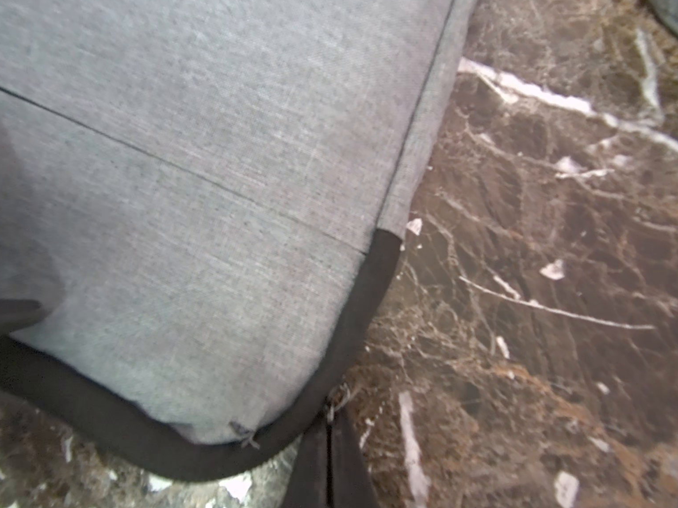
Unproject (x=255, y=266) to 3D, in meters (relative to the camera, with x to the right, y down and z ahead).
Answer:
(-0.024, 0.003, 0.085)

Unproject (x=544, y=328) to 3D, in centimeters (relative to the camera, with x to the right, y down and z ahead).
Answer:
(7.3, 2.5, 11.0)

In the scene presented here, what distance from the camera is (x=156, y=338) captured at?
8.3 centimetres

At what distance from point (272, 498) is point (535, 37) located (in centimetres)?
19.9

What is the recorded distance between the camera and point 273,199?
8.7cm

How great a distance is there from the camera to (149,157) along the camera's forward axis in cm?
8.6

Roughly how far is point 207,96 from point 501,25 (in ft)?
0.42

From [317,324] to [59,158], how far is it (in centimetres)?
9.1

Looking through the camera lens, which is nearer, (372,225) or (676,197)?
(372,225)

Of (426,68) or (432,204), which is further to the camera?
(432,204)

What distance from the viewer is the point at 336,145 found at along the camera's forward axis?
9.0 cm

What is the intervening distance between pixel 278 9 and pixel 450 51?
0.06 metres

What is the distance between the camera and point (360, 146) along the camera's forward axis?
0.299ft

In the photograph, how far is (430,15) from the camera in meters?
0.10

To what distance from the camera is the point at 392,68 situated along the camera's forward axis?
94 millimetres

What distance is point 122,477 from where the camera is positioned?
0.343 feet

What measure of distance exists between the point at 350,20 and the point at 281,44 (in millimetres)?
23

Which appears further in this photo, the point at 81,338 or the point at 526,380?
the point at 526,380

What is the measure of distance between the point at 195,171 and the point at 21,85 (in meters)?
0.06

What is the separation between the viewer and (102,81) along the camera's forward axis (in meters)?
0.09

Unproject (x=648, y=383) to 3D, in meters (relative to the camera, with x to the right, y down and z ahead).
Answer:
(0.105, 0.041, 0.107)
